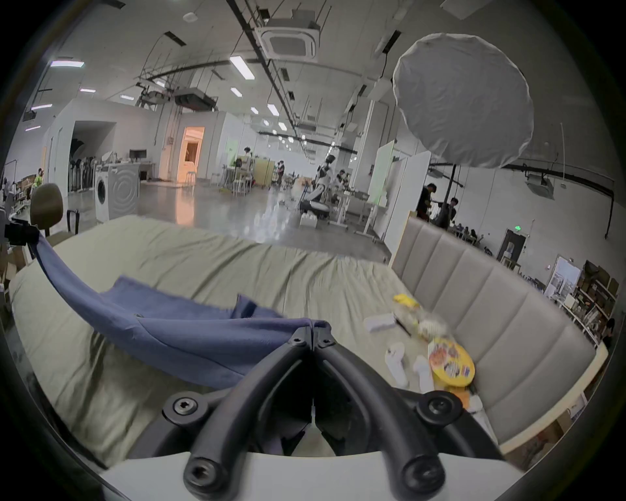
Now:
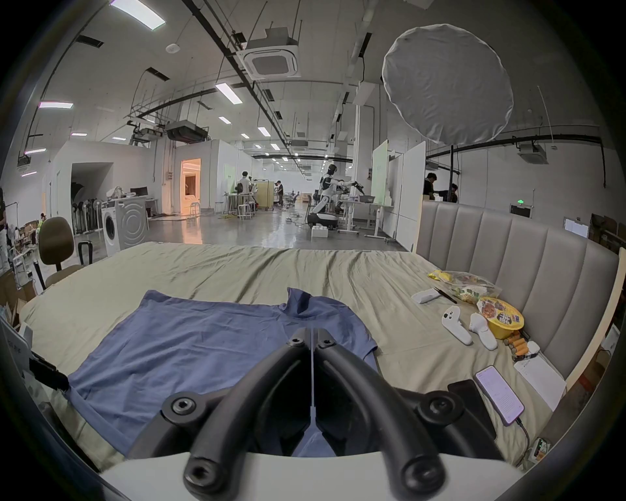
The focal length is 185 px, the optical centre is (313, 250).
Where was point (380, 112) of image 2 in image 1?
[394, 111]
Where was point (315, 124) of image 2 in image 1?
[326, 110]
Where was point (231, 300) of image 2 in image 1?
[188, 296]
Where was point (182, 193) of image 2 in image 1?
[182, 159]
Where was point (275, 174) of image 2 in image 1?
[279, 153]
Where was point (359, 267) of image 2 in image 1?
[324, 276]
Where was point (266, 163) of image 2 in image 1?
[271, 141]
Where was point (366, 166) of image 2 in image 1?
[370, 162]
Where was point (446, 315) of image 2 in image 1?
[390, 352]
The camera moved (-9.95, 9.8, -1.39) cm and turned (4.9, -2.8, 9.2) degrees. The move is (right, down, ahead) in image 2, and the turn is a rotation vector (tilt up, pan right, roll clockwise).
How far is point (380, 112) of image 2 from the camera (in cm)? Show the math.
Same point in image 1: (394, 111)
Lens distortion: too large to triangulate
Depth ≈ 490.4 cm
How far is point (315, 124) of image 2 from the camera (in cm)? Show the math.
Same point in image 1: (326, 110)
Lens distortion: too large to triangulate
Depth ≈ 661.2 cm
